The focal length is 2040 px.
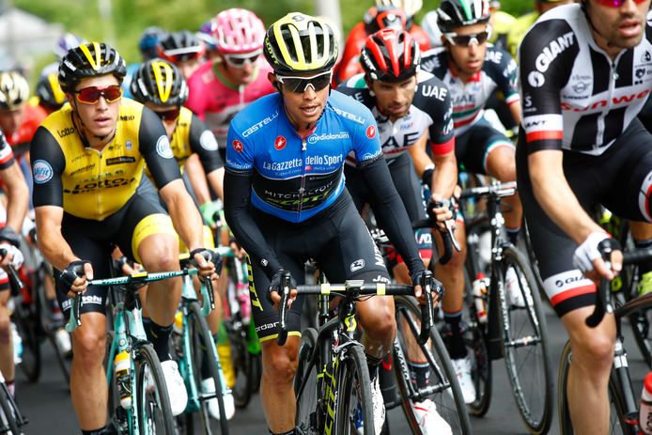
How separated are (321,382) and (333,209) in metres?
1.01

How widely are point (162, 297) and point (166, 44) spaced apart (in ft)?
36.8

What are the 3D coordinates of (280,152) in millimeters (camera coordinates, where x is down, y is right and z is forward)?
(-322, -226, 10125)

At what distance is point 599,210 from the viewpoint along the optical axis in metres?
16.0

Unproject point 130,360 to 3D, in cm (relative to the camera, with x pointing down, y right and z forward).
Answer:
(79, -108, 1127)

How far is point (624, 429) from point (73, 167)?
4.69 metres

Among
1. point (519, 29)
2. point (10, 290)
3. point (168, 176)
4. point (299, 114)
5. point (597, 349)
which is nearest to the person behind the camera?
point (597, 349)

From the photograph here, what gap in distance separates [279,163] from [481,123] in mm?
5507

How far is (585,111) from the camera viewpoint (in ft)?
29.1

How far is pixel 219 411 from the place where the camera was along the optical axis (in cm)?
1249

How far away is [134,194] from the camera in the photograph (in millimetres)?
12680

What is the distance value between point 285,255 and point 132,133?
1732mm

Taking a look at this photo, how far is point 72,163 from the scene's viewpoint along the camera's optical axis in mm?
11805

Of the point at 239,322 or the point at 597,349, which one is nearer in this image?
the point at 597,349

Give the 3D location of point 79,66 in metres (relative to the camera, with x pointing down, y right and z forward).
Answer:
(-0.85, -1.39, 11.51)

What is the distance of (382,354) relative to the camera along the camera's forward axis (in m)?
10.4

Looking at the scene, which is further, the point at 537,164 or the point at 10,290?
the point at 10,290

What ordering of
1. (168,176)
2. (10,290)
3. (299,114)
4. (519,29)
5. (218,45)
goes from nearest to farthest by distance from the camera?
(299,114) < (168,176) < (10,290) < (218,45) < (519,29)

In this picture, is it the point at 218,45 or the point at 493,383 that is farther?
the point at 218,45

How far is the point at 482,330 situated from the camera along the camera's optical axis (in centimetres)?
1342

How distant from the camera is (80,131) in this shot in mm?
11836

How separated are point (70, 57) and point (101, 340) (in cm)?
163

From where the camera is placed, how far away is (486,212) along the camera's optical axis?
592 inches
